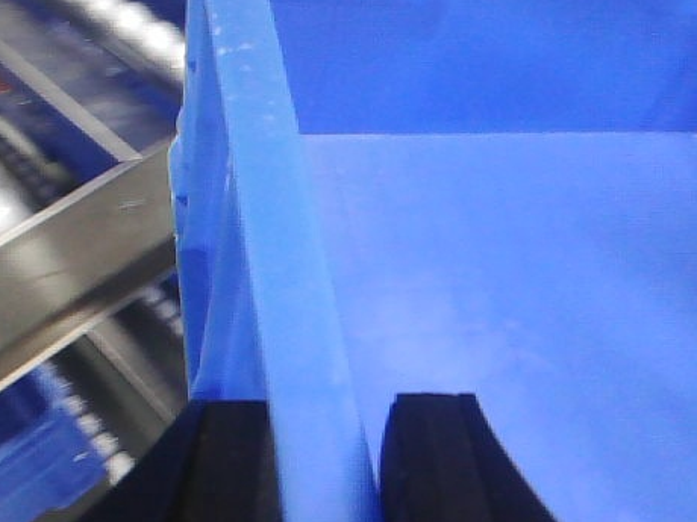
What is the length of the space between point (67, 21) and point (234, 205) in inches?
20.07

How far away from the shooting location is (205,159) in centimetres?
25.6

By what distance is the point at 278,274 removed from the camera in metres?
0.107

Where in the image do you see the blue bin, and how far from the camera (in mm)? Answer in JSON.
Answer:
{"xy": [534, 280], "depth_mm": 356}

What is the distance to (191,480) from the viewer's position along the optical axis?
9.5 cm

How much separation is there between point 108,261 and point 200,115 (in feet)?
0.650

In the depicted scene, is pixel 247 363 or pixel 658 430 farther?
pixel 658 430

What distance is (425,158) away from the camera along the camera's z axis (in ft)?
1.253

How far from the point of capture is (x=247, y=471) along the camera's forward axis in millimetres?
98

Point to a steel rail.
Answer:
(5, 310)

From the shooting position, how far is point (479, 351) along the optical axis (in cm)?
32.9

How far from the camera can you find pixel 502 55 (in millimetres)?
352

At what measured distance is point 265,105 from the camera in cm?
12.5

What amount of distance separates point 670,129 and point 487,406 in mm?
212

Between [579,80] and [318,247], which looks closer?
[318,247]

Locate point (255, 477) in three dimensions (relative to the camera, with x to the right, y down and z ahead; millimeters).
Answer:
(-12, 28, 97)

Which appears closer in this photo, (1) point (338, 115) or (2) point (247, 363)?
(2) point (247, 363)

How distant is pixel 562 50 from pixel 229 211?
0.859ft

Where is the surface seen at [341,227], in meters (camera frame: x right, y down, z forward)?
(-0.003, -0.016, 0.351)
